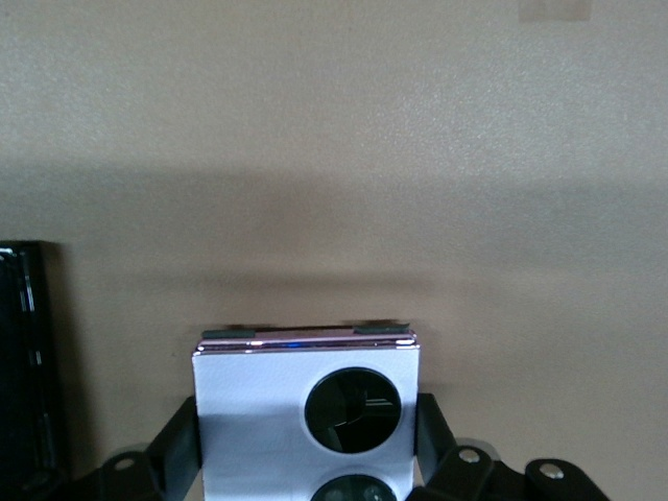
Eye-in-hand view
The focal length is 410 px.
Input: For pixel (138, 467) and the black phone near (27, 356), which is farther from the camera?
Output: The black phone near (27, 356)
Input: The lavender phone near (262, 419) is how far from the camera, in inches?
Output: 5 in
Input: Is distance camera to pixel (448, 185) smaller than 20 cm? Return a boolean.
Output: True
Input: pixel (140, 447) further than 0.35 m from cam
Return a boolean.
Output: False
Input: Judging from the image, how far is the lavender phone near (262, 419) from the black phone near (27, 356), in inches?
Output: 3 in
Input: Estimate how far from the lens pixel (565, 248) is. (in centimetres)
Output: 14 cm
